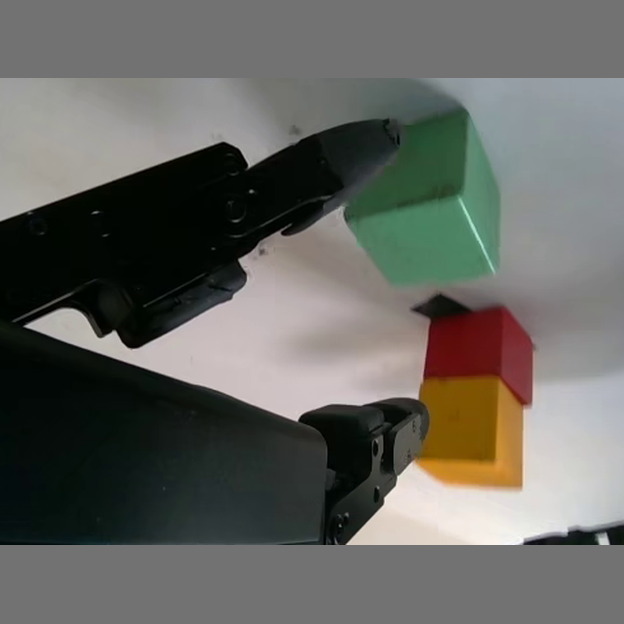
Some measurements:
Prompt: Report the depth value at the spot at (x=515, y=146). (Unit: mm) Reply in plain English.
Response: About 200 mm.

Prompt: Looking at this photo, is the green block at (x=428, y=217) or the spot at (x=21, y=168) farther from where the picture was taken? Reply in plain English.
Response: The spot at (x=21, y=168).

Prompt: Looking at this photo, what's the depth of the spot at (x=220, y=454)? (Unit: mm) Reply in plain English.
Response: Maybe 73 mm.

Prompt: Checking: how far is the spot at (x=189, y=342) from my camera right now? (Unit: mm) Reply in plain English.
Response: Estimated at 441 mm.

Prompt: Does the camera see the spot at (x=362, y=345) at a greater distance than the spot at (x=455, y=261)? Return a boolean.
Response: True

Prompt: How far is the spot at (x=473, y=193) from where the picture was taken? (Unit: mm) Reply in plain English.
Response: I'd say 177 mm.

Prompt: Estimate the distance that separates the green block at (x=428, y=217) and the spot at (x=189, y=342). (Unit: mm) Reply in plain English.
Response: It comes to 311 mm.

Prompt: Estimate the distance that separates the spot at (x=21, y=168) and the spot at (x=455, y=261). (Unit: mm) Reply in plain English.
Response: Roughly 251 mm.

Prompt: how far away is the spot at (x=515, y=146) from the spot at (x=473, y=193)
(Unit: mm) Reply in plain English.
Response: About 40 mm apart.

